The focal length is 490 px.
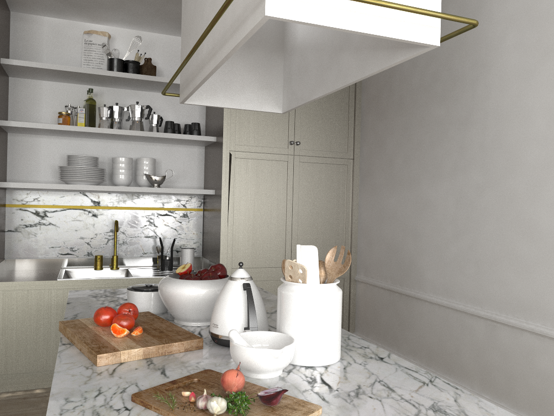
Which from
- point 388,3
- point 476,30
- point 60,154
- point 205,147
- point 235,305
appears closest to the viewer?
point 388,3

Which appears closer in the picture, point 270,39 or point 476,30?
point 270,39

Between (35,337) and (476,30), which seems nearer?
(476,30)

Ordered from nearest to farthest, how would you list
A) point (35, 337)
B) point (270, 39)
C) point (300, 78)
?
point (300, 78), point (270, 39), point (35, 337)

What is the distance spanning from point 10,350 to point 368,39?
8.77 ft

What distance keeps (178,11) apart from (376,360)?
2697mm

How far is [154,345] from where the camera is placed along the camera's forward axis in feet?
4.22

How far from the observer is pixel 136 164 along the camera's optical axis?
11.4 ft

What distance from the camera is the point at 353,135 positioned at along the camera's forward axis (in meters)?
3.65

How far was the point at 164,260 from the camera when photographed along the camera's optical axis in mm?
3486

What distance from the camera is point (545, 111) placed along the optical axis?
2.18 meters

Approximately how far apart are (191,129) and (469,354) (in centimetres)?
226

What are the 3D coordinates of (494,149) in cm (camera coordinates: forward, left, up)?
(245, -108, 29)

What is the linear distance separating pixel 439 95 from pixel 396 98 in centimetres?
43

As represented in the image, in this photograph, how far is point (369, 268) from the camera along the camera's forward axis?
3.49m

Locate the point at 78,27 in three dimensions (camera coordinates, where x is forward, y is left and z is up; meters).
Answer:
(3.43, 1.39, 1.26)

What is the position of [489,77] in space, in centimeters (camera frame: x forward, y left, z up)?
(249, -108, 66)

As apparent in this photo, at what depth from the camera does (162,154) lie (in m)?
3.65

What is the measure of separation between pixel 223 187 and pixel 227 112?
50cm

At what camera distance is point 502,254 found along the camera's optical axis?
7.82 feet

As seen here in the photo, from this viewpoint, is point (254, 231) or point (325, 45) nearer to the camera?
point (325, 45)

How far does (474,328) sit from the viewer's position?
254cm

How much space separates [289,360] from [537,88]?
71.1 inches
